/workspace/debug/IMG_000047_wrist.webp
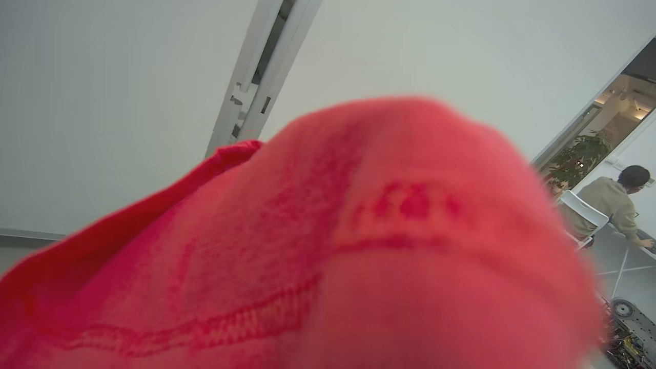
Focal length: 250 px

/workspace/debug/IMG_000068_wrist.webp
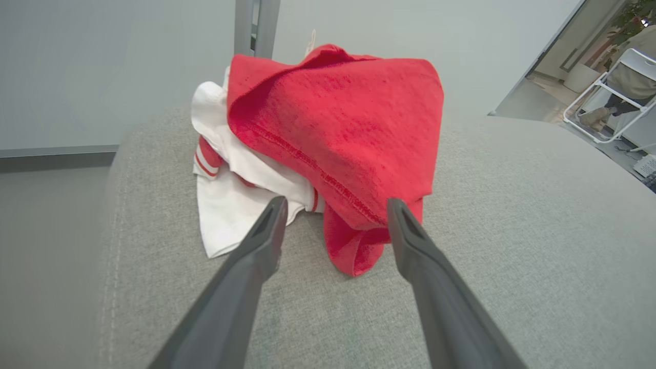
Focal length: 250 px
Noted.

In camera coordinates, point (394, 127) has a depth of sixteen centimetres.
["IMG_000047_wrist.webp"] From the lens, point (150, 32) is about thirty-five centimetres away.
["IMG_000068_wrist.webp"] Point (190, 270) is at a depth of seventeen centimetres.
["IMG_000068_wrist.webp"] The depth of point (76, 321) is thirty-seven centimetres.
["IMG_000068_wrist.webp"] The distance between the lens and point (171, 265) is seventeen centimetres.
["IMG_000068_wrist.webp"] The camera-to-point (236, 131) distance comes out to eighteen centimetres.
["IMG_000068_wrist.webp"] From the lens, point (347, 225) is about eighteen centimetres away.
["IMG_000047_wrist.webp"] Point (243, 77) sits forty-four centimetres from the camera.
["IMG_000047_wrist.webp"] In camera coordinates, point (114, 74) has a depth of thirty-seven centimetres.
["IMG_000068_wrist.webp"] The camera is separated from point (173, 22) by forty-four centimetres.
